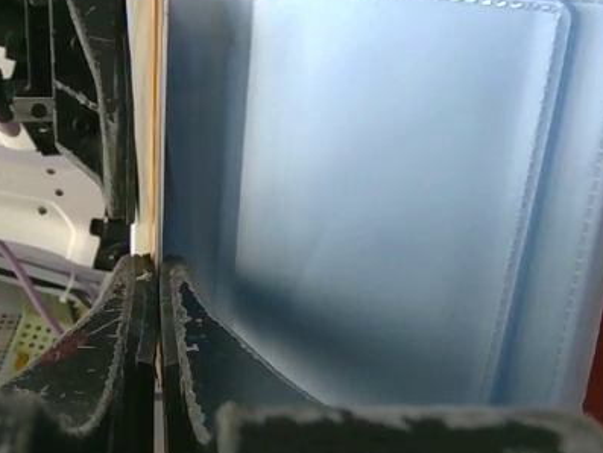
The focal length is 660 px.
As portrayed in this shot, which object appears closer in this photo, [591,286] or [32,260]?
[591,286]

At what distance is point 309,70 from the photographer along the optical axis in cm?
12.0

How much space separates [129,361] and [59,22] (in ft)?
0.547

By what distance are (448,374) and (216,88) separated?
6.8 cm

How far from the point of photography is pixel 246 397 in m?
0.075

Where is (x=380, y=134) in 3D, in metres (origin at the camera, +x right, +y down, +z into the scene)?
(0.013, -0.016, 0.118)

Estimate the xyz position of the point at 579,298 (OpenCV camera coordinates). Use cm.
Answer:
(4.3, 1.1, 11.4)

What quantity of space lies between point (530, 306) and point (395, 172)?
3.1 cm

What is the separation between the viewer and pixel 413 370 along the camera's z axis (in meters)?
0.127

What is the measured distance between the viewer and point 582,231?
11.1cm

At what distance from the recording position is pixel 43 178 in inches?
18.81

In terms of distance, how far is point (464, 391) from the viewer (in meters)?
0.125

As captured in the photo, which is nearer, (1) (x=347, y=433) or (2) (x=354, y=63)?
(1) (x=347, y=433)

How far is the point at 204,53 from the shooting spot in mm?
128

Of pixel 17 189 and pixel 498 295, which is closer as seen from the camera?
pixel 498 295

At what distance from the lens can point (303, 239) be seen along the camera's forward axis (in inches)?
5.11

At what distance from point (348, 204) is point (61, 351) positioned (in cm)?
5.9

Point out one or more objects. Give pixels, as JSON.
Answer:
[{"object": "thin tan-edged card", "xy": [143, 111]}]
